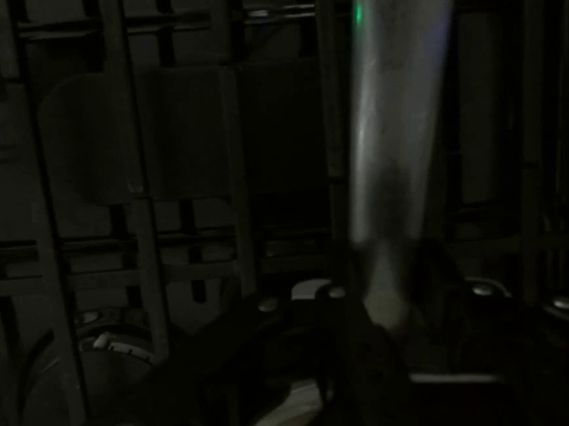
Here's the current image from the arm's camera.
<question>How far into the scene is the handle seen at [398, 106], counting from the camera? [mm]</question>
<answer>Around 134 millimetres</answer>
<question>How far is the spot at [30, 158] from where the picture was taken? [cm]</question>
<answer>Around 23.9 centimetres</answer>
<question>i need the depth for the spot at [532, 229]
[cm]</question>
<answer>Around 25.4 centimetres</answer>
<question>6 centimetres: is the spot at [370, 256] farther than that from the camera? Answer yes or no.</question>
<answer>Yes</answer>
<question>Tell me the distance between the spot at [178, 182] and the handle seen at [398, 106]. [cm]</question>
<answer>Around 17.0 centimetres</answer>
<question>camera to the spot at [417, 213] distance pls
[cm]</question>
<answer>Around 15.2 centimetres</answer>
